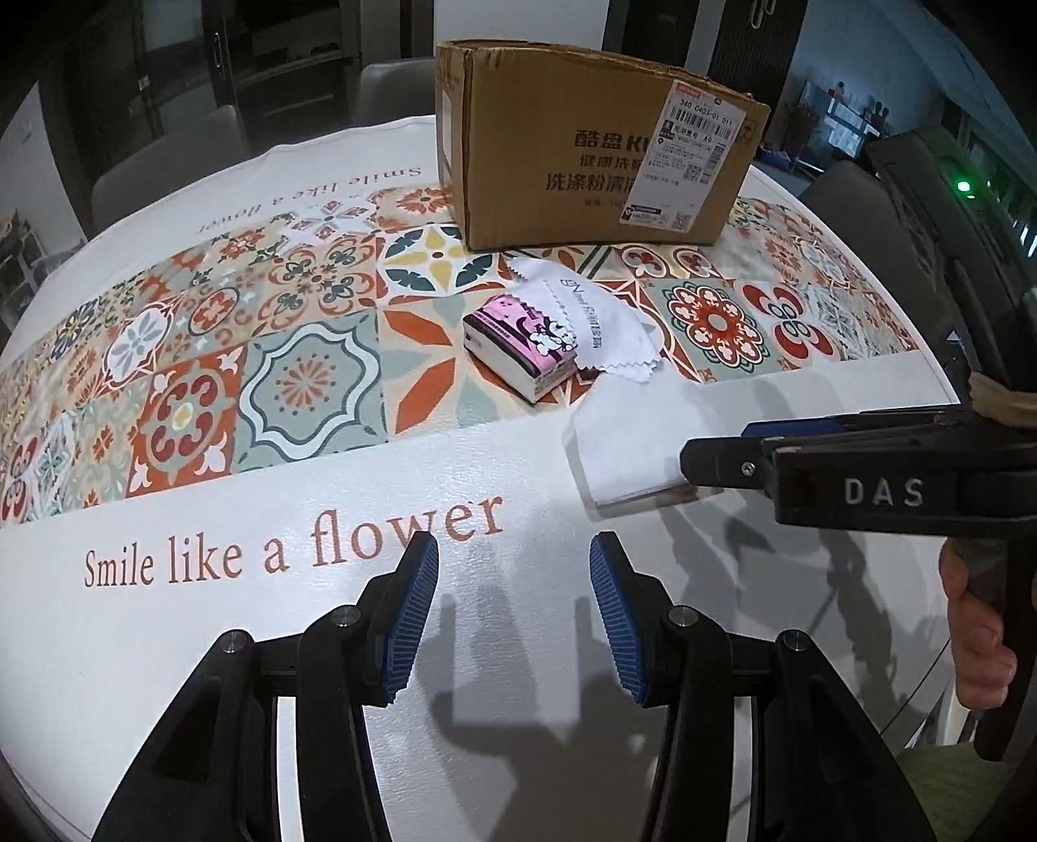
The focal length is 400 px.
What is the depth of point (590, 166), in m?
0.217
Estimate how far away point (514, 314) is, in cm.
19.6
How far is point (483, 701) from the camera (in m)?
0.135
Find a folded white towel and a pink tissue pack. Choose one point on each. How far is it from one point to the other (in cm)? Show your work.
Folded white towel: pixel (629, 441), depth: about 17.4 cm
Pink tissue pack: pixel (519, 350), depth: about 18.5 cm
Gap in the image plane: about 6.5 cm
Depth gap = 18.5 - 17.4 = 1.1 cm
Distance = sqrt(gap in the image plane^2 + depth gap^2) = sqrt(6.5^2 + 1.1^2) = 6.6 cm
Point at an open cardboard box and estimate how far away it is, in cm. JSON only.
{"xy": [597, 169], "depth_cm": 22.0}
